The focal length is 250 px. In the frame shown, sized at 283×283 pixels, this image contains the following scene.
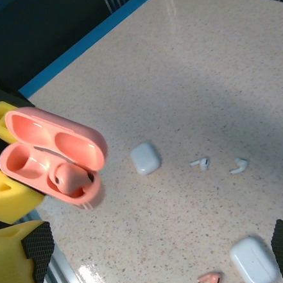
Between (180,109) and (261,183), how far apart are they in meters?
0.207

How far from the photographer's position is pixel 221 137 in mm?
439

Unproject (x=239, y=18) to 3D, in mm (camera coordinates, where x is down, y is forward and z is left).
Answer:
(-294, 577, -233)

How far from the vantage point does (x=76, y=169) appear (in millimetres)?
129

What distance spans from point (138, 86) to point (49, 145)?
452 millimetres

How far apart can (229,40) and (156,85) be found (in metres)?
0.197

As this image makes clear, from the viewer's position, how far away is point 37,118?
0.130 meters

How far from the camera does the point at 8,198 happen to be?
0.140m

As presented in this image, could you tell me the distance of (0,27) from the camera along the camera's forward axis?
0.626 meters

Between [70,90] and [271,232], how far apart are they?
53.4cm

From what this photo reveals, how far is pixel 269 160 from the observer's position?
39.2 cm

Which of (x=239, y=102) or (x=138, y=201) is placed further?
(x=239, y=102)

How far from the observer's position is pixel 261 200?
0.366m

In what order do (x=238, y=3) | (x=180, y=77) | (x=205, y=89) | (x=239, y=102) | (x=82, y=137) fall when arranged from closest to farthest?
(x=82, y=137) → (x=239, y=102) → (x=205, y=89) → (x=180, y=77) → (x=238, y=3)

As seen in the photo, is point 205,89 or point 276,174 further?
point 205,89

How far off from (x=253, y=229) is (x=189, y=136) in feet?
0.626

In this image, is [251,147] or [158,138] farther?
[158,138]

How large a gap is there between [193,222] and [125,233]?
0.110 m

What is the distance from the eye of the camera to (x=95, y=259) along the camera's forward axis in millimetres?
406

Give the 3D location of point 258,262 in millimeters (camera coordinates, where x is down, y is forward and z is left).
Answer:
(155, 312, -150)

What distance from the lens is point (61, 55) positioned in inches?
29.60

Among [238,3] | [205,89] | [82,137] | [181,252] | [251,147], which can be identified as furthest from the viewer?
[238,3]

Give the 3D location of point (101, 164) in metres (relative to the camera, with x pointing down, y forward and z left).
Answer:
(0.012, 0.129, 0.020)
